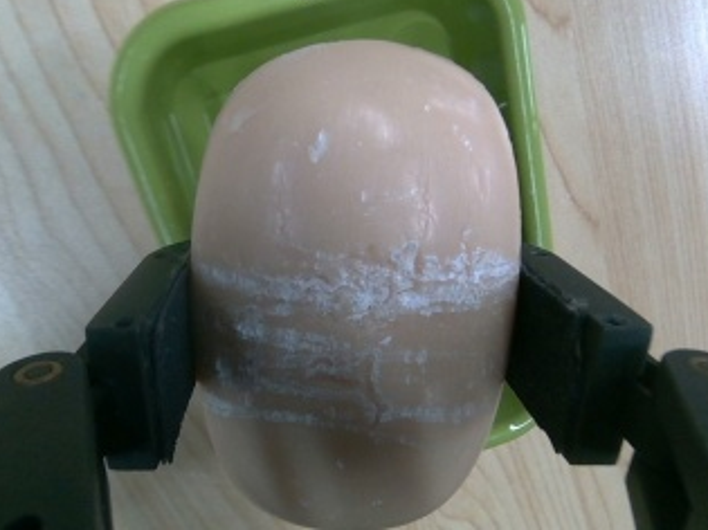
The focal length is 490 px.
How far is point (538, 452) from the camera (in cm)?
19.2
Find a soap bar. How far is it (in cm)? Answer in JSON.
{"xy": [356, 236], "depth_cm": 7.1}
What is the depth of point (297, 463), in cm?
8.4
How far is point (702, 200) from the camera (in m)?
0.173
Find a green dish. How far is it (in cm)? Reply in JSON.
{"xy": [194, 48], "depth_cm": 10.6}
